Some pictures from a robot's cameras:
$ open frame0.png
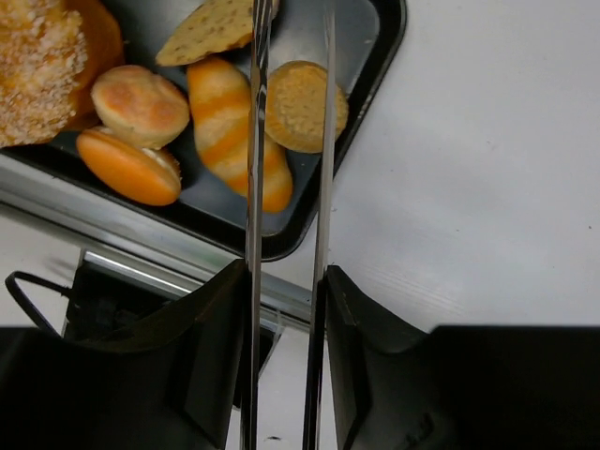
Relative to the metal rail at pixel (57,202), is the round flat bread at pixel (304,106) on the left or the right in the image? right
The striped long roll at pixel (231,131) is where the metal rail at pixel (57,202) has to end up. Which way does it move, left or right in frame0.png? right
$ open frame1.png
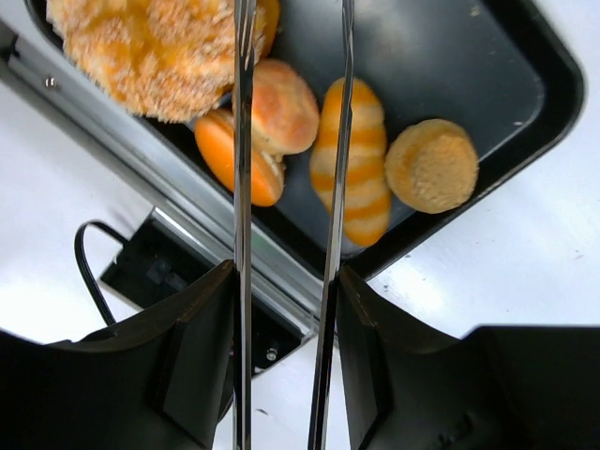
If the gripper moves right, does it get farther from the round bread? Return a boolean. False
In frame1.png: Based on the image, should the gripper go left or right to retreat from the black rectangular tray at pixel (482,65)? left
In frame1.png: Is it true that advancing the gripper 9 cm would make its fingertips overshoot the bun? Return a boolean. False
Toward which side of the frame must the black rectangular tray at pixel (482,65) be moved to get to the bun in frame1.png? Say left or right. left
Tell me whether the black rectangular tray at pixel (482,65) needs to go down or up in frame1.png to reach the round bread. down
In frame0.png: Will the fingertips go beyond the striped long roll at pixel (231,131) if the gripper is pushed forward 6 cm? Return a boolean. False
